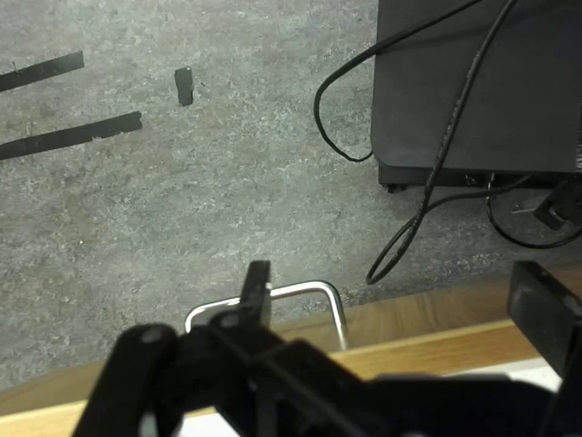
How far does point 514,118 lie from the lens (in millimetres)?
281

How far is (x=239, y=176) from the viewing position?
1096 millimetres

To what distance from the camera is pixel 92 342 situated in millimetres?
1206

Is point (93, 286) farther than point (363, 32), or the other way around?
point (93, 286)

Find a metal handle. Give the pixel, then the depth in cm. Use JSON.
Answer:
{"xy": [301, 291], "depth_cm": 29.0}

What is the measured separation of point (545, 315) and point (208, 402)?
0.335ft

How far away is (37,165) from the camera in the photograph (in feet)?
4.128

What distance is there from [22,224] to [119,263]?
1.074 ft

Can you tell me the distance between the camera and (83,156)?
121.8 centimetres

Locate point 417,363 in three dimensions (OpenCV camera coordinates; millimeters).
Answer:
(58, 67, 203)

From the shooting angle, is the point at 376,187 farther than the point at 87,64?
No

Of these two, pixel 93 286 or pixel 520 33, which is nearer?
pixel 520 33

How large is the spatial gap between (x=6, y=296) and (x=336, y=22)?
1160 mm

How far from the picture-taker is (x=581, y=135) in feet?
0.892

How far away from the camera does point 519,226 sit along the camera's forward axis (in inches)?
36.25

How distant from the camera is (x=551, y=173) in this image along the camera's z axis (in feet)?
0.922

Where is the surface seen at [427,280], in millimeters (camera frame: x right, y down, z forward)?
(299, 137, 970)

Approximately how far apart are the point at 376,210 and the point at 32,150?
95.8cm
